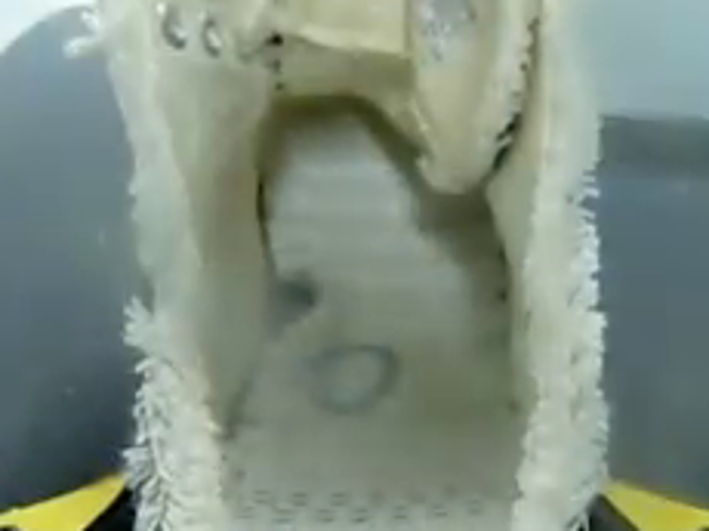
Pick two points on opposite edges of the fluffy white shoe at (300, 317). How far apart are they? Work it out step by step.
Real size ≈ 7.6 cm
Edge pixels: (127, 330), (597, 297)
Size in the image = √((597 - 127)² + (330 - 297)²) = 471 px
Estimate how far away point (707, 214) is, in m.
0.28
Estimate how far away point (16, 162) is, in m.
0.27
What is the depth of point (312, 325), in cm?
16.2
